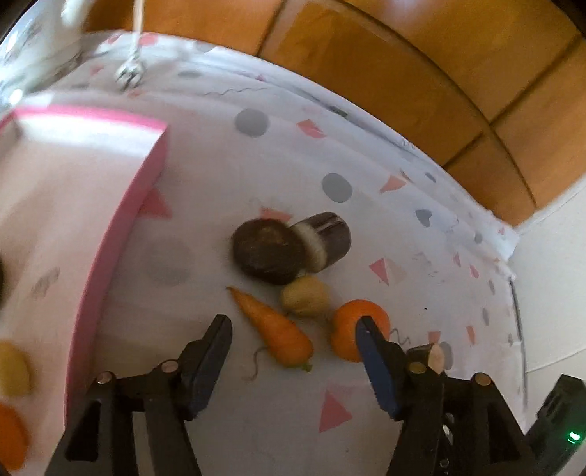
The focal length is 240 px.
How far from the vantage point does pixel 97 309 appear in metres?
0.078

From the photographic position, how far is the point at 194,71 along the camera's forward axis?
0.750 ft

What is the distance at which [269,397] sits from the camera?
10.5 centimetres

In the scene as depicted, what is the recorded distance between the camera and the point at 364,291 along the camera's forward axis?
17.6cm

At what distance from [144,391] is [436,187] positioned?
43.8 centimetres

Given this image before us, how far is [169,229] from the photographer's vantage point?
0.128m

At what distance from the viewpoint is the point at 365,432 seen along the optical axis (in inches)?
4.47

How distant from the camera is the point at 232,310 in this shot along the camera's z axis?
123 mm

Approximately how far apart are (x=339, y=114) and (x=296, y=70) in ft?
0.301

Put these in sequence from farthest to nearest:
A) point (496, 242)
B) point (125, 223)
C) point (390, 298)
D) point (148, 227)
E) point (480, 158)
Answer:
point (496, 242) > point (480, 158) > point (390, 298) > point (148, 227) > point (125, 223)

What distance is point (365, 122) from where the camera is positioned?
323 mm

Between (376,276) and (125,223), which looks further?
(376,276)

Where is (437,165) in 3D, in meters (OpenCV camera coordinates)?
(0.267, -0.138, 0.372)

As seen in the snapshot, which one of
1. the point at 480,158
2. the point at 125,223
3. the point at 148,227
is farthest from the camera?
the point at 480,158

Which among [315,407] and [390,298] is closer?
[315,407]

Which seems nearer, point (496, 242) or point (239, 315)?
point (239, 315)

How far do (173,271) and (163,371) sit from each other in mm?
62

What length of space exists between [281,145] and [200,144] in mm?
73

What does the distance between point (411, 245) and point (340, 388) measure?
0.173 meters

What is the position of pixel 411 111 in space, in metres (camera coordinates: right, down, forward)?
(0.190, -0.208, 0.314)

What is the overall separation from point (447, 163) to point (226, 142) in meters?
0.409

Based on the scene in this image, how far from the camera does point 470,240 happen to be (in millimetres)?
300

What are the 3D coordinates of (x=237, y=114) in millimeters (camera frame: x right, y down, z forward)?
(-49, -110, 189)
